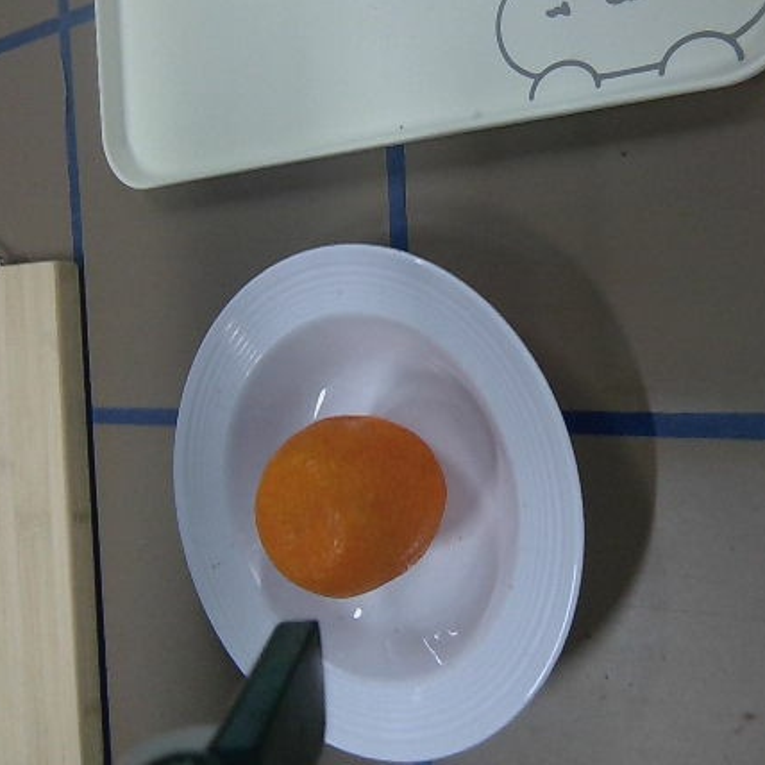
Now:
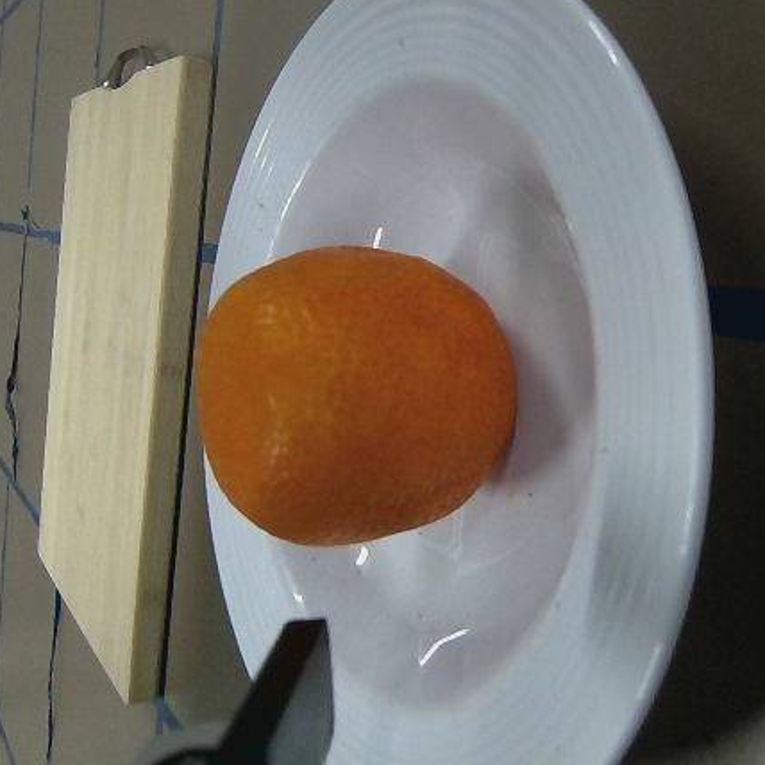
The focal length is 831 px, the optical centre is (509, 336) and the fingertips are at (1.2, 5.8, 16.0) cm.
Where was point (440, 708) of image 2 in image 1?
[442, 669]
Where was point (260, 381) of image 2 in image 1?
[325, 509]
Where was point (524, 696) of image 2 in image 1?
[502, 639]
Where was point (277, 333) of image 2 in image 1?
[330, 481]
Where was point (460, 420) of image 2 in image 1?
[429, 507]
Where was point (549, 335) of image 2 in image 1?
[456, 445]
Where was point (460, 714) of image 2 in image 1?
[460, 666]
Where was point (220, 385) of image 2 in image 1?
[292, 516]
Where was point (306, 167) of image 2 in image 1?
[254, 362]
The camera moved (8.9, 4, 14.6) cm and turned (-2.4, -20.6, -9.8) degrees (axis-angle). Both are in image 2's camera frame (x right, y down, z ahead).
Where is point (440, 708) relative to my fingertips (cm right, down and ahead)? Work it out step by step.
In image 1: (442, 669)
Lens distortion: small
Corrected for the turn = (442, 669) rotated by (2.4, 20.6, 9.8) degrees = (690, 646)
Parallax in x = 690 - 440 = 250 px
Pixels from centre = 690 - 509 = 181 px
Depth = (focal length × move right - pixels from centre × move ahead) / parallax = (831 × 8.9 - 181 × 14.6) / 250 = (7395.9 - 2642.6) / 250 = 4753.3 / 250 = 19.0 cm
Right of the camera = (x - centre x) × depth / focal length = (440 - 509) × 19.0 / 831 = -1.6 cm
Down from the camera = (y - centre y) × depth / focal length = (708 - 336) × 19.0 / 831 = 8.5 cm
From the fingertips = (right, down, depth) - fingertips = (-1.6, 8.5, 19.0) - (1.2, 5.8, 16.0) = (-2.8, 2.7, 3.0) cm
Would the fingertips close on that exact spot? no
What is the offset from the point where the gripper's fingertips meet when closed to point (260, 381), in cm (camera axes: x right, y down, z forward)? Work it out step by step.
In image 1: (325, 509)
Lens distortion: small
Corrected for the turn = (325, 509) rotated by (2.4, 20.6, 9.8) degrees = (603, 462)
Parallax in x = 603 - 260 = 343 px
Pixels from centre = 603 - 509 = 94 px
Depth = (focal length × move right - pixels from centre × move ahead) / parallax = (831 × 8.9 - 94 × 14.6) / 343 = (7395.9 - 1372.4) / 343 = 6023.5 / 343 = 17.6 cm
Right of the camera = (x - centre x) × depth / focal length = (260 - 509) × 17.6 / 831 = -5.3 cm
Down from the camera = (y - centre y) × depth / focal length = (381 - 336) × 17.6 / 831 = 1.0 cm
From the fingertips = (right, down, depth) - fingertips = (-5.3, 1.0, 17.6) - (1.2, 5.8, 16.0) = (-6.5, -4.8, 1.6) cm
Would the fingertips close on that exact spot? no
